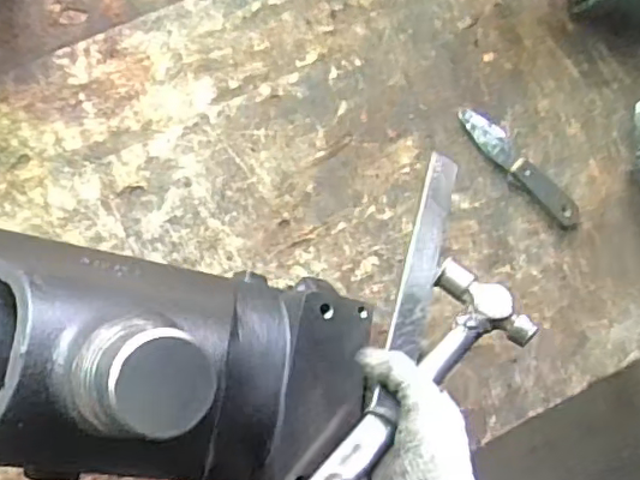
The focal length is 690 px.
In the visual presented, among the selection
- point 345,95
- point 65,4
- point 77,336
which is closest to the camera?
point 77,336

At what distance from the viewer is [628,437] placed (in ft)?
4.686

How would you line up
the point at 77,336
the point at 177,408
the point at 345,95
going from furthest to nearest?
1. the point at 345,95
2. the point at 77,336
3. the point at 177,408

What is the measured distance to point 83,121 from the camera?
2.272ft

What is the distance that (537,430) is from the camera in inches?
58.41

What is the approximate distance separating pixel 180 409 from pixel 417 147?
526 mm

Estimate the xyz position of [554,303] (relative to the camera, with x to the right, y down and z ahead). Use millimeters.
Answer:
(273, 73, 803)

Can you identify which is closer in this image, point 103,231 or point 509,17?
point 103,231

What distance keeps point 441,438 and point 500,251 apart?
1.172 ft

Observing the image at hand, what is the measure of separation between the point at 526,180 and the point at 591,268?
14.0 cm

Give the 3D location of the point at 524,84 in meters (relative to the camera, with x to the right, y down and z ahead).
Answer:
(0.241, -0.184, 0.812)

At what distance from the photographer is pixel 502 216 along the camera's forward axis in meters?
0.801

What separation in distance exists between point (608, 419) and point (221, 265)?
3.472ft

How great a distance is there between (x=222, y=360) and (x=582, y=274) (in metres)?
0.562

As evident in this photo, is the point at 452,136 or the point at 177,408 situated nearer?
the point at 177,408

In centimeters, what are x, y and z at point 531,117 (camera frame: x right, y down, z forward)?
(25.1, -14.6, 81.5)

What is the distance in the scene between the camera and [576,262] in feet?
2.699

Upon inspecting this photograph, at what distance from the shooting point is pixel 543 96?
81.6cm

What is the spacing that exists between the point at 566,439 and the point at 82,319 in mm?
1329

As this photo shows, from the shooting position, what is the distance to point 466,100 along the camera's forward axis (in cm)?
78.5

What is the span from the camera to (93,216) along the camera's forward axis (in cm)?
69.9

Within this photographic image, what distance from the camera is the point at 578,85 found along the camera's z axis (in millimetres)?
824
